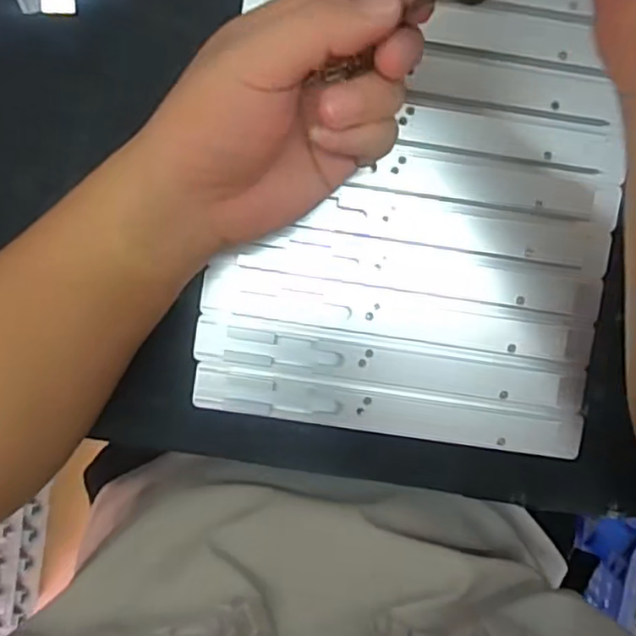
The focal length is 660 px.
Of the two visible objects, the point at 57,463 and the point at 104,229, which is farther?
the point at 57,463

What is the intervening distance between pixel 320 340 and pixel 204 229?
0.317ft

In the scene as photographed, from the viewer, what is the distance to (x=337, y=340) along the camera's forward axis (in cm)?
35.9

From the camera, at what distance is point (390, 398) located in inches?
14.15

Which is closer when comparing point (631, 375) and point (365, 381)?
point (631, 375)

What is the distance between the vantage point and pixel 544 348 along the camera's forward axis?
1.179 ft

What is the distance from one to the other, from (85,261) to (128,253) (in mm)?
18

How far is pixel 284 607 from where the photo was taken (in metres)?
0.328

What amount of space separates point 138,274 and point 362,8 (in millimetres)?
146

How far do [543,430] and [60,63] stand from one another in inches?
12.90

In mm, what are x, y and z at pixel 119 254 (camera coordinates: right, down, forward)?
(-86, -28, 288)

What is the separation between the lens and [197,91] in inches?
10.37

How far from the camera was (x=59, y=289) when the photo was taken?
0.284 meters

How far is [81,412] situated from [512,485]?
241 mm

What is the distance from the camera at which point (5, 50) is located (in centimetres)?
35.3

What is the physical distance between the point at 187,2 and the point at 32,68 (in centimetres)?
9.0

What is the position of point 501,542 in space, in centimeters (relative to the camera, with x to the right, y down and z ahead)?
(12.4, 15.2, 44.7)

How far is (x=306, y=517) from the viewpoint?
367mm

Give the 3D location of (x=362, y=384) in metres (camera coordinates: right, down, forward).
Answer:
(0.024, 0.036, 0.358)

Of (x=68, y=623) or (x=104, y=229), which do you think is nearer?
(x=104, y=229)

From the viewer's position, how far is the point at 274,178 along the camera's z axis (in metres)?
0.295
